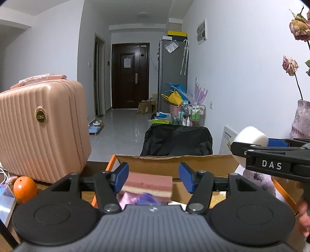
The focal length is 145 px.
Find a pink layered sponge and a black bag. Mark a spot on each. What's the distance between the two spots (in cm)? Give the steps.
Pink layered sponge: at (149, 184), depth ≈ 24.5 cm
Black bag: at (178, 139), depth ≈ 105.6 cm
Offset in the image plane ≈ 18.7 cm
Depth offset = 105.6 - 24.5 = 81.1 cm
Total distance = √(offset in the image plane² + depth offset²) = √(18.7² + 81.1²) = 83.2 cm
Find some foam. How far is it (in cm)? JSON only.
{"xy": [250, 135], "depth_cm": 16.5}
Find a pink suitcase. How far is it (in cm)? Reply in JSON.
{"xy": [42, 132], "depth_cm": 21.5}
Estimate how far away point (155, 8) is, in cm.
249.2
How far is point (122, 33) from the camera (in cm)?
367.4
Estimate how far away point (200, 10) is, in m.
1.570
